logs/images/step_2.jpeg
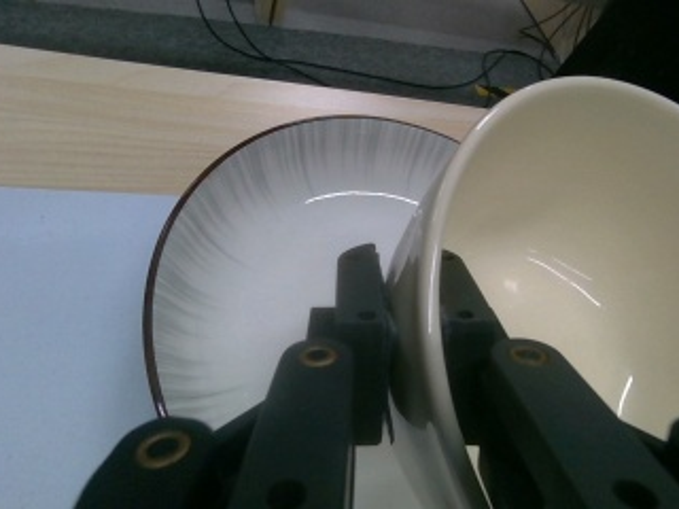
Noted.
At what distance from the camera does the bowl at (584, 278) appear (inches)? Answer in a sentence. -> The bowl at (584, 278) is at a depth of 5.4 inches.
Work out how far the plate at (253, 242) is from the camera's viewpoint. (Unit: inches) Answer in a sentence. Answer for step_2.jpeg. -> The camera sees the plate at (253, 242) at a depth of 7.0 inches.
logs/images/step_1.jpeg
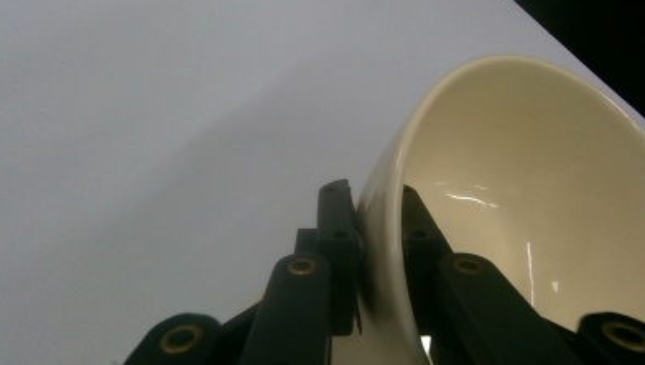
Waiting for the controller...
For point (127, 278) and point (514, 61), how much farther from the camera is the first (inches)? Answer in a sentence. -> With point (514, 61) set to zero depth, point (127, 278) sits at 0.9 inches.
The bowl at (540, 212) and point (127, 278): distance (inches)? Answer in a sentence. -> distance from the bowl at (540, 212) to point (127, 278) is roughly 5.9 inches
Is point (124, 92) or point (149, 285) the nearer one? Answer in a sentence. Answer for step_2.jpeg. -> From the camera's viewpoint, the closer of point (124, 92) and point (149, 285) is point (149, 285).
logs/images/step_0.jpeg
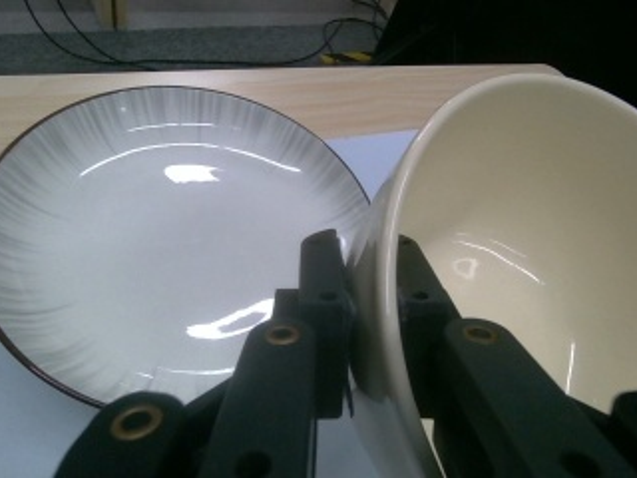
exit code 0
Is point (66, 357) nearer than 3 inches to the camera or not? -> No.
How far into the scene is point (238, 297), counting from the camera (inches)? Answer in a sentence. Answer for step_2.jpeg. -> The image puts point (238, 297) at a depth of 6.6 inches.
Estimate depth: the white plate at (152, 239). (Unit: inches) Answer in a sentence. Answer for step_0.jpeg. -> The white plate at (152, 239) has a depth from the camera of 8.4 inches.
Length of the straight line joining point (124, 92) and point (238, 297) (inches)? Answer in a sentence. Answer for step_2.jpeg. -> Measured point to point, point (124, 92) and point (238, 297) are 5.5 inches apart.
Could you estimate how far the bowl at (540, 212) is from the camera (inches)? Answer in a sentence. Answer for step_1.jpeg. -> The bowl at (540, 212) sits 5.2 inches from the camera.
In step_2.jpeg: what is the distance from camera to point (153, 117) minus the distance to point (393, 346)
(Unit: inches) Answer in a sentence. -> Point (153, 117) is more remote from the camera than point (393, 346) by 6.1 inches.
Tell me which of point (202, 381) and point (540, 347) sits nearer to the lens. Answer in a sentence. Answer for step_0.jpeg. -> Between point (202, 381) and point (540, 347), the one that comes first in depth is point (540, 347).
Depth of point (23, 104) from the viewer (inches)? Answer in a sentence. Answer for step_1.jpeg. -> Seen from the camera, point (23, 104) lies at a depth of 5.2 inches.
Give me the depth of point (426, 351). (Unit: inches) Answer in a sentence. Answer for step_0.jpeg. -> The camera depth at point (426, 351) is 2.9 inches.
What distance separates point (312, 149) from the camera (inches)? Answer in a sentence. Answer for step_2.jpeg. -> The camera depth at point (312, 149) is 7.7 inches.
